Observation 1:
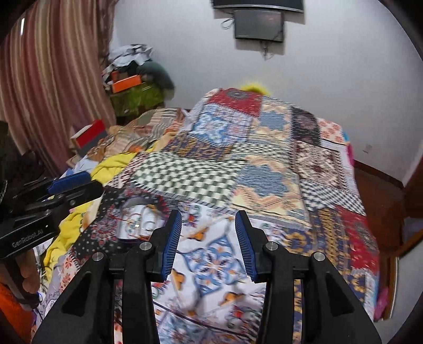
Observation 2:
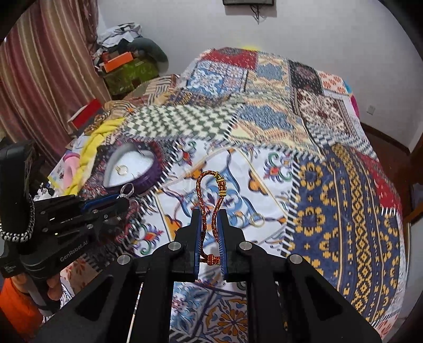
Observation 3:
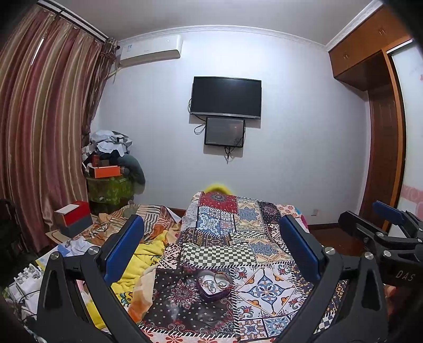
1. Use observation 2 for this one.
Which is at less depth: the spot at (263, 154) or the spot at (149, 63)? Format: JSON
{"answer": "spot at (263, 154)"}
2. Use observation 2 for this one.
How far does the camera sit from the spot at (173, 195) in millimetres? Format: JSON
{"answer_mm": 237}
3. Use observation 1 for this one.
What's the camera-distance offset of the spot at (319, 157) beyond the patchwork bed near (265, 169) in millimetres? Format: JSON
{"answer_mm": 95}
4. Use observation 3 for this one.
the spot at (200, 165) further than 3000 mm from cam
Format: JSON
{"answer": false}
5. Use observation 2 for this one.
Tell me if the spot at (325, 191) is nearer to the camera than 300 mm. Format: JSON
{"answer": true}
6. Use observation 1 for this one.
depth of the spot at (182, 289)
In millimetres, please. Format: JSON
{"answer_mm": 211}
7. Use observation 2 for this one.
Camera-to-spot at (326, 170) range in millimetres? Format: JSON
{"answer_mm": 192}
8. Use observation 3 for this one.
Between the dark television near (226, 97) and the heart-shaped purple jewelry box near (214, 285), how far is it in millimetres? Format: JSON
{"answer_mm": 1627}
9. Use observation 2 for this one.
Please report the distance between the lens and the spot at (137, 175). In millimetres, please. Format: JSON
{"answer_mm": 244}
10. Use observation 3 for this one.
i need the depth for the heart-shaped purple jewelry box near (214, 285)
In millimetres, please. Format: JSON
{"answer_mm": 362}
